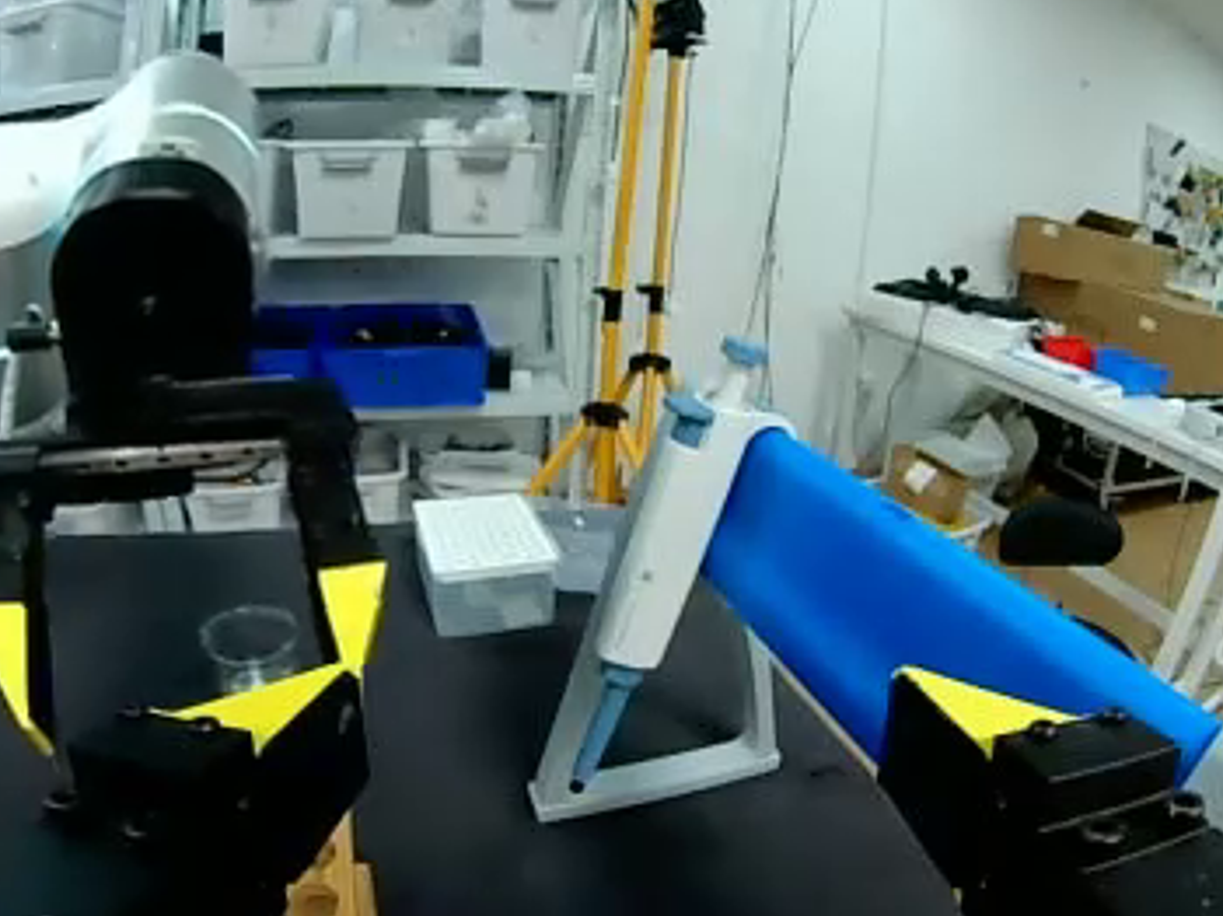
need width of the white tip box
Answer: about 4.3in
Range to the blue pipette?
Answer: about 11.4in
